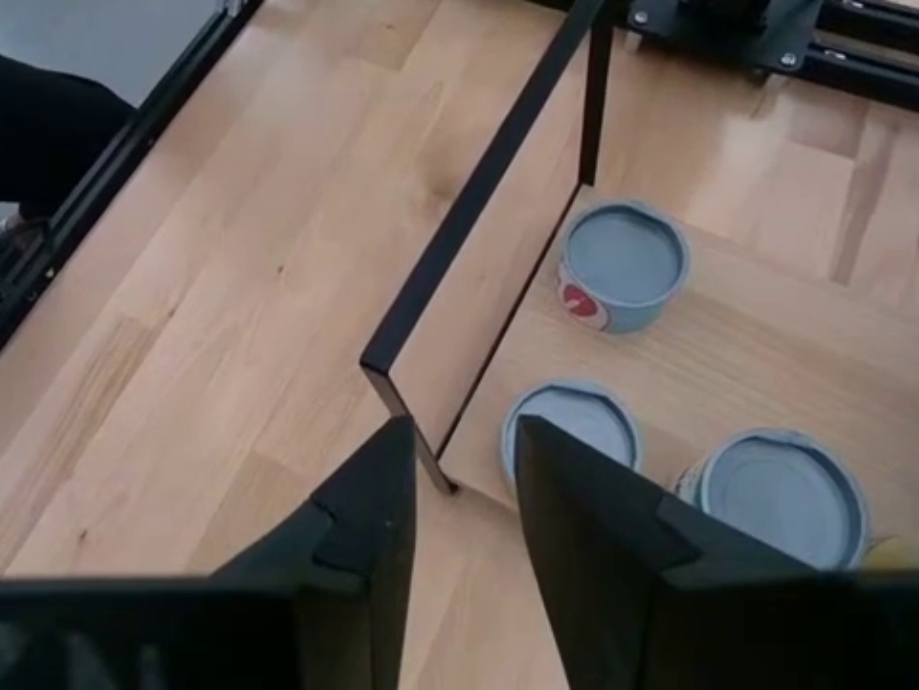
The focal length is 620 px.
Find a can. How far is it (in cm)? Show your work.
Pixel: (621, 275)
Endpoints: (590, 326), (649, 208)
Size in pixels = √((649 − 590)² + (326 − 208)²) = 132 px
Real size ≈ 7.0 cm
Distance = focal length × real size ÷ size in pixels = 620 × 7.0 ÷ 132 = 32.9 cm
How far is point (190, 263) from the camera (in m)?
0.41
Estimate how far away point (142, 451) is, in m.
0.37
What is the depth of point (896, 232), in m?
0.39
